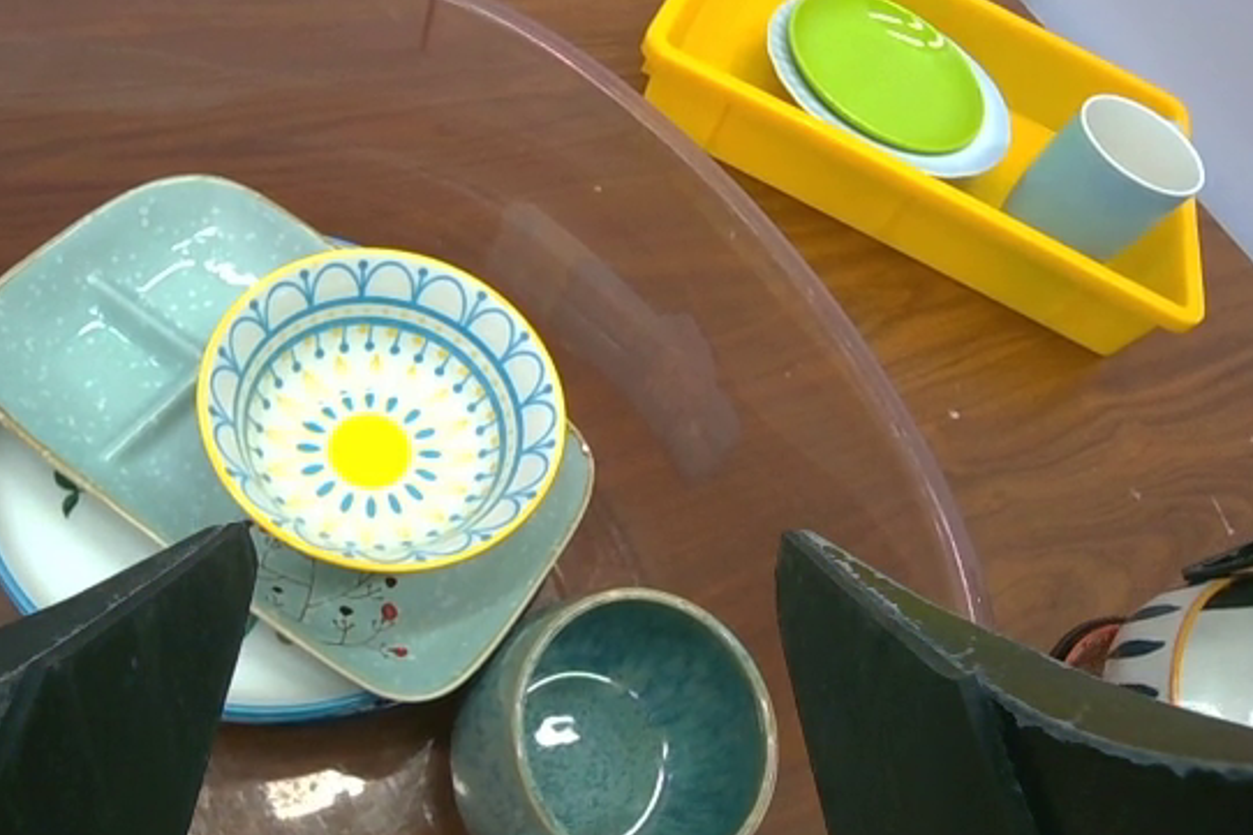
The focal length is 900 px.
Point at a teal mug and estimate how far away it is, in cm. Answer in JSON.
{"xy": [616, 741], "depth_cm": 35.3}
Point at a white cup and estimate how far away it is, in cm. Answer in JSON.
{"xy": [1101, 172], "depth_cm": 51.4}
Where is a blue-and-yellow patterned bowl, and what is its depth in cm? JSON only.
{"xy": [377, 405], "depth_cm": 34.5}
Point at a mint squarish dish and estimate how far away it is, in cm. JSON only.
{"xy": [107, 324], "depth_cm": 33.2}
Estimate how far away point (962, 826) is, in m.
0.08
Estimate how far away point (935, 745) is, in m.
0.09
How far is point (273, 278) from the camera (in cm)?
30.6
